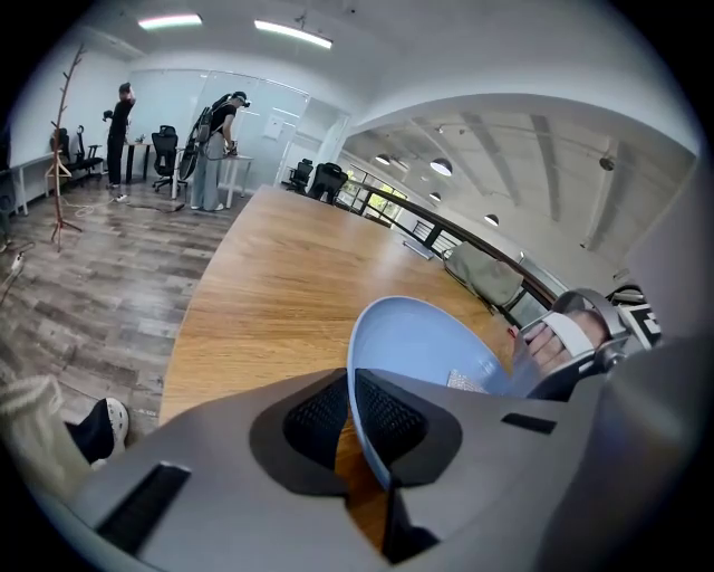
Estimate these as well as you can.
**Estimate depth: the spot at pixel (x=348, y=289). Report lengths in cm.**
Approximately 24.7 cm.

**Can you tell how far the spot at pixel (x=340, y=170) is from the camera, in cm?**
Approximately 221.9 cm.

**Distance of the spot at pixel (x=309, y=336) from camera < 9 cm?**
No.

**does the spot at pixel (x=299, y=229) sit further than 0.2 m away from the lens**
Yes.

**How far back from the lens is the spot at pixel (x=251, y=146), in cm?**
Approximately 247.8 cm.

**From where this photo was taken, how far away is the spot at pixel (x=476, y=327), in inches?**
Approximately 13.9 in.

